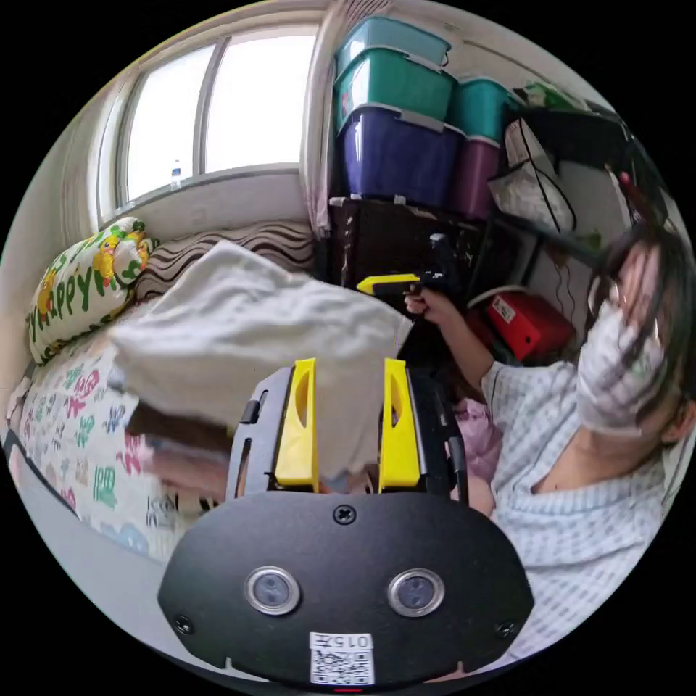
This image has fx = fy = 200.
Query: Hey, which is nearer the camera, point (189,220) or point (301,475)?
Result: Should be point (301,475).
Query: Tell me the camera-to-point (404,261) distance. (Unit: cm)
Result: It's 64.1cm away.
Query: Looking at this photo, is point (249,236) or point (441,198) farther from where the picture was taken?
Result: My answer is point (249,236).
